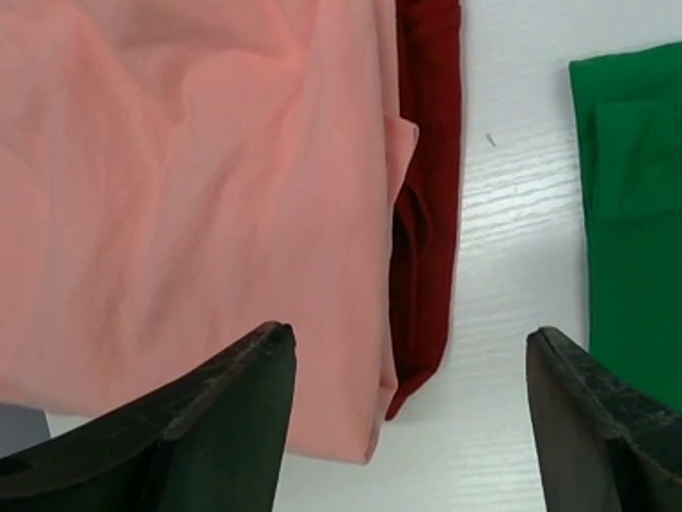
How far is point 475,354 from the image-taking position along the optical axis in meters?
0.318

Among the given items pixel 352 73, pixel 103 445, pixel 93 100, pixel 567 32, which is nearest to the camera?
pixel 103 445

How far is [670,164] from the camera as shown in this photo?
27.3 centimetres

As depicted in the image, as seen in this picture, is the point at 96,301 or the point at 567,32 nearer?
the point at 567,32

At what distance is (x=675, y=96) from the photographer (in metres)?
0.272

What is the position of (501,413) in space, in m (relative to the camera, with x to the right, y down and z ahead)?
(0.075, 0.073, 0.316)

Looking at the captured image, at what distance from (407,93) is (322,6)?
5.5cm

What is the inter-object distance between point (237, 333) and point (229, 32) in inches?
4.90

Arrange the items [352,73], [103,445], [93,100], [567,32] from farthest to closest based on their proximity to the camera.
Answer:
1. [93,100]
2. [567,32]
3. [352,73]
4. [103,445]

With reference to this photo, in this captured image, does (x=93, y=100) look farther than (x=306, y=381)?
Yes

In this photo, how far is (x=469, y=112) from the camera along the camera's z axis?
30.9cm

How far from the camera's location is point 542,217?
302 mm

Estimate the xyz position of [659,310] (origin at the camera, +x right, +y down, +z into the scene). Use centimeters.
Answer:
(13.7, 2.3, 28.5)

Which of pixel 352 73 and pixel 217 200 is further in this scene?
pixel 217 200

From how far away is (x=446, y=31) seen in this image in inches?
11.82

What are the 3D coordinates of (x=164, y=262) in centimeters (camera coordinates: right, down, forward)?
(-7.6, 0.3, 31.4)

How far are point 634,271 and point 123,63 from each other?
0.779 feet

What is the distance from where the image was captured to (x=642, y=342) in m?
0.289

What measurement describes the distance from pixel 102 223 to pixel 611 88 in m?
0.230

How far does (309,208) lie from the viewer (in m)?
0.281

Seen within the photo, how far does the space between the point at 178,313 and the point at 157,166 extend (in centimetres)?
6.7

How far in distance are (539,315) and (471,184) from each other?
0.220ft

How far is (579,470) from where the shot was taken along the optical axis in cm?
9.2
